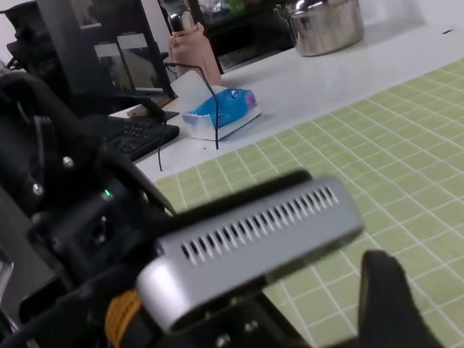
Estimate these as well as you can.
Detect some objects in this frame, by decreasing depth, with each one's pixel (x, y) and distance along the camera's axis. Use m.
1. pink vase: [191, 47], 1.455 m
2. black keyboard: [135, 139], 1.189 m
3. blue wipes package: [237, 107], 1.135 m

